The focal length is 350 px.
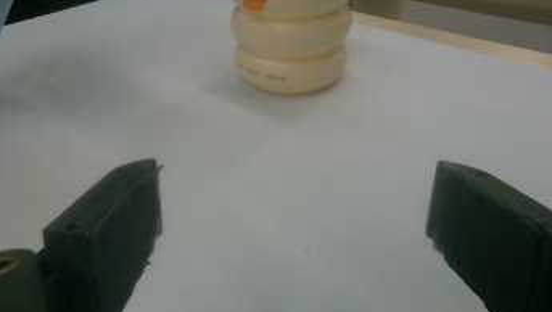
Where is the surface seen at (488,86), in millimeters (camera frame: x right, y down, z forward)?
(188, -62, 316)

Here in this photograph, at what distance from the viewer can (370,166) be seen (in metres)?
0.236

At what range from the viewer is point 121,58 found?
369 mm

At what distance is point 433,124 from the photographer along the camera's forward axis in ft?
0.895

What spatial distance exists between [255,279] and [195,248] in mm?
37

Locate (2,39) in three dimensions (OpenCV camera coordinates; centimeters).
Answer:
(-33.5, -14.3, 41.0)

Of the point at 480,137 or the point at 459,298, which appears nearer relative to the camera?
the point at 459,298

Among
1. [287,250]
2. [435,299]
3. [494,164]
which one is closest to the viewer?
[435,299]

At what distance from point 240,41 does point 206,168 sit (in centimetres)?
12.3

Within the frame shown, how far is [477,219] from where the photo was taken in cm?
8.0

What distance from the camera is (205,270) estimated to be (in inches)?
6.98

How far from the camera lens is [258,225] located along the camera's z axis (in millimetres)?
199

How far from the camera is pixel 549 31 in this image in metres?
1.342

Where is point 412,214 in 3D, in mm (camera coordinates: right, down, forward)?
(79, 34, 205)

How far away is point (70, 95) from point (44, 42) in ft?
0.489

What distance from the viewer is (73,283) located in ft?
0.203

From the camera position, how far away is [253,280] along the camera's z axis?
17.3 cm

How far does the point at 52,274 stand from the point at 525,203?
0.094 metres

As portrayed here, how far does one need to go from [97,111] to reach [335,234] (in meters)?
0.223

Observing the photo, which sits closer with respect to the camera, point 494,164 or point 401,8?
point 494,164

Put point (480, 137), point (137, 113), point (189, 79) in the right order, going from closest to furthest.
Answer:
1. point (480, 137)
2. point (137, 113)
3. point (189, 79)

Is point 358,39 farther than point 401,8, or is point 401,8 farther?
point 401,8

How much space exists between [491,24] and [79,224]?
1.735 meters
